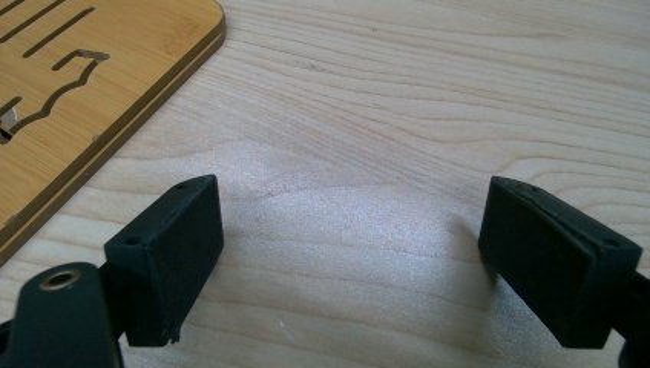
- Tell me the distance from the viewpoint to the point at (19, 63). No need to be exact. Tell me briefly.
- It's about 12 cm away.
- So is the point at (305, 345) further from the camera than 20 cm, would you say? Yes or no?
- no
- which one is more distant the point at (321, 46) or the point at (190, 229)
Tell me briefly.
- The point at (321, 46), I'd say.
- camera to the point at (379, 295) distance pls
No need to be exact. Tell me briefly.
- I'd say 10 cm.
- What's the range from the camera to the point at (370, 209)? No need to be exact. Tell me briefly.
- 11 cm.
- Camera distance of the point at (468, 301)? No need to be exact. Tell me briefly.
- 9 cm.
